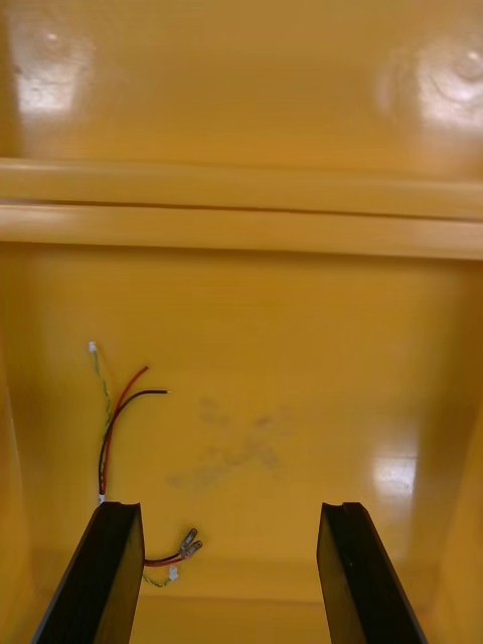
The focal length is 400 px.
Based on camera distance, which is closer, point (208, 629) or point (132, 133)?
point (132, 133)

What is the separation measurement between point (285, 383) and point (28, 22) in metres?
0.23

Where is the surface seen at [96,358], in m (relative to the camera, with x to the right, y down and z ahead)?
(-0.083, 0.022, 0.241)

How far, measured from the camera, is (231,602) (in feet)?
0.98

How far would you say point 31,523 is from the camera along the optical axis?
27.8 centimetres

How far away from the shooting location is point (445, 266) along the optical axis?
0.23 meters

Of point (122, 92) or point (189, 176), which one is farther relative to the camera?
point (122, 92)

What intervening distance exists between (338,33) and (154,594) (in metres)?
0.38

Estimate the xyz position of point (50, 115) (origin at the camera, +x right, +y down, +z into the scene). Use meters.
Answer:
(-0.094, -0.107, 0.203)

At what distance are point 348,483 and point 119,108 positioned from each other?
267mm

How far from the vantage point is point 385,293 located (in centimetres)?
23.0

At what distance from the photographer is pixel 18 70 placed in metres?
0.20

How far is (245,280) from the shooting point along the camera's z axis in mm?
227

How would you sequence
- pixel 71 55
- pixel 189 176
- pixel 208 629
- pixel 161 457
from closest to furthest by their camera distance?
pixel 189 176, pixel 71 55, pixel 161 457, pixel 208 629

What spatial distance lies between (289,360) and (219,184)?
12.4 cm

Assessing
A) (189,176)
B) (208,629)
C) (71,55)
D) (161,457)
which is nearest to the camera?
(189,176)

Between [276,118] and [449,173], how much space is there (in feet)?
0.32

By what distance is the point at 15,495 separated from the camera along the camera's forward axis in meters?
0.27

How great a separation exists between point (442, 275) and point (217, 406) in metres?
0.15

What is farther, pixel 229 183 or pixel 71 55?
pixel 71 55

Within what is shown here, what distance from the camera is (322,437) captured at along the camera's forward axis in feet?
0.84

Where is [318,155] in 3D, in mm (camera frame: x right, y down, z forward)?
(45, -88, 209)

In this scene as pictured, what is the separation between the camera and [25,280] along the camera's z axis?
228 mm
